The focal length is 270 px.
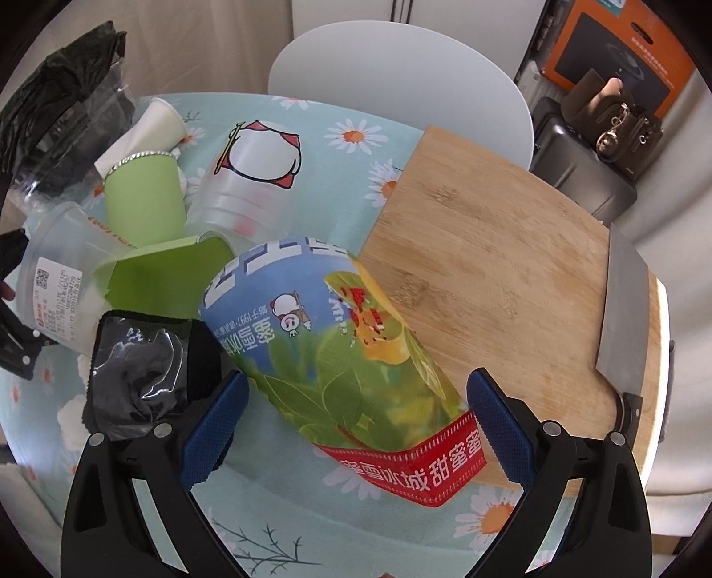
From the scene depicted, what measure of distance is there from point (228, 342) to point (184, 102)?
0.371 m

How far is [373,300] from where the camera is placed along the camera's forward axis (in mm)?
107

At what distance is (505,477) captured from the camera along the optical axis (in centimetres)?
11.5

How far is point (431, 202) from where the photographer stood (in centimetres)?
17.3

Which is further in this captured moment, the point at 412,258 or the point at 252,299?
the point at 412,258

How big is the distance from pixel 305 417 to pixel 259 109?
0.296 metres

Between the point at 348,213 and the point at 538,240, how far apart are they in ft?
0.472

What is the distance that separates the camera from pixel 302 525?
0.116 metres

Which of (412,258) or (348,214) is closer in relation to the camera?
(412,258)

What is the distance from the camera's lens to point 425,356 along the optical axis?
0.105m

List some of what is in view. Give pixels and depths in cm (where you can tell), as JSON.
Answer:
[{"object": "wooden board", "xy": [490, 267], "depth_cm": 15.8}, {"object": "black pouch", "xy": [143, 374], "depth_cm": 8.7}, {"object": "cleaver", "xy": [623, 320]}]

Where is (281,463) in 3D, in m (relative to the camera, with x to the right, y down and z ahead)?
(-0.042, 0.095, 0.130)

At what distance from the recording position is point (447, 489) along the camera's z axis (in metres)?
0.078

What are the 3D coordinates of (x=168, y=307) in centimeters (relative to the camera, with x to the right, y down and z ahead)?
(-10.9, 0.7, 13.4)

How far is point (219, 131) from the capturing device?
22.0 cm

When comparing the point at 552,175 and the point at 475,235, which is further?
the point at 552,175

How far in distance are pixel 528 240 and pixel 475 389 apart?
0.130 metres

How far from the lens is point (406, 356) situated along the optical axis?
0.097 metres
